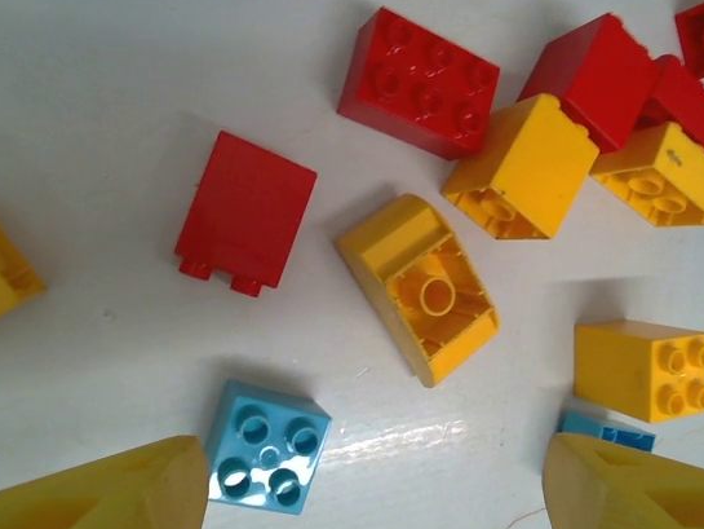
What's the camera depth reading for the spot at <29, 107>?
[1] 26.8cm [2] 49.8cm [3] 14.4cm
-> 3
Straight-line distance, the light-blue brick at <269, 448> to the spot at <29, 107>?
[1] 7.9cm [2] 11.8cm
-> 2
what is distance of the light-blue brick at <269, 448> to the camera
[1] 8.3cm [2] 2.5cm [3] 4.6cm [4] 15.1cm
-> 4
